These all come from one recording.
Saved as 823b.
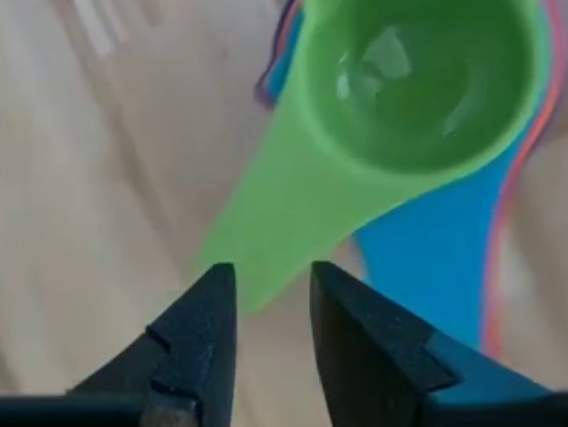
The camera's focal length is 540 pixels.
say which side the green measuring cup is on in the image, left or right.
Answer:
Right
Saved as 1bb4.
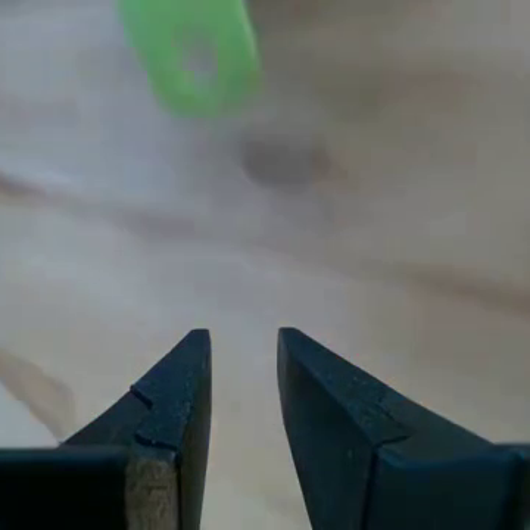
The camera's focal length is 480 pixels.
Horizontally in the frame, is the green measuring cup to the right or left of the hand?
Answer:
Left
